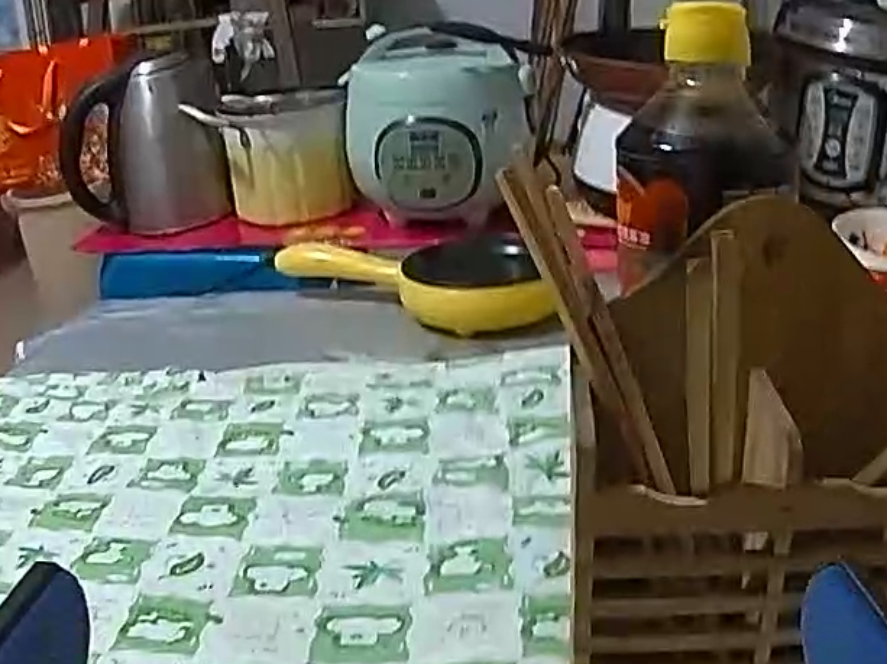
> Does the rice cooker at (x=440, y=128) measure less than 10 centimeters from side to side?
no
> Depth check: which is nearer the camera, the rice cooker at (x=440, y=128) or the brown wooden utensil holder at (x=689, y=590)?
brown wooden utensil holder
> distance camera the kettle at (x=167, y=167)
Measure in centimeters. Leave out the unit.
103.8
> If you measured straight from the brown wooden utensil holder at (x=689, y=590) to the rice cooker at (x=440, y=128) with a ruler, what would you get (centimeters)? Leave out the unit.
71.6
